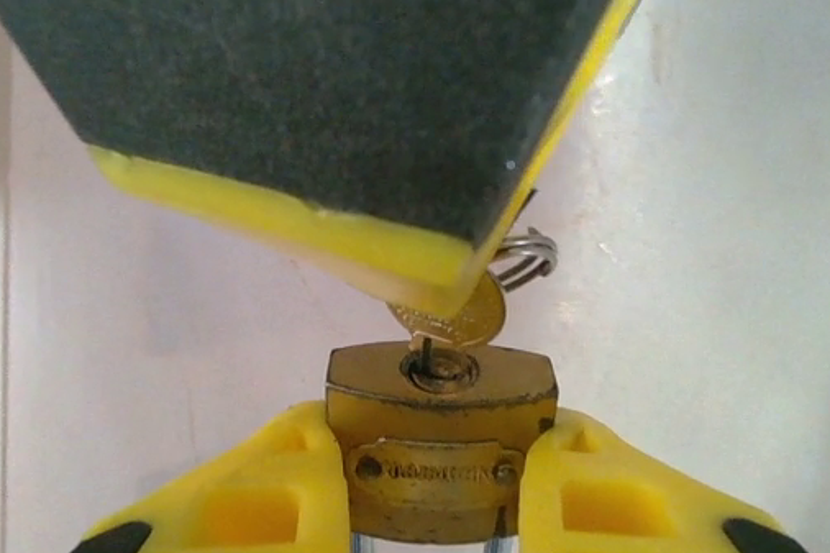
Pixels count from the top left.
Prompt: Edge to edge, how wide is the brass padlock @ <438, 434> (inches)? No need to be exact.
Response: About 1 inch, judging by the image.

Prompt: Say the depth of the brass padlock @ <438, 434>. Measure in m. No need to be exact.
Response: The camera is 0.08 meters from the brass padlock @ <438, 434>.

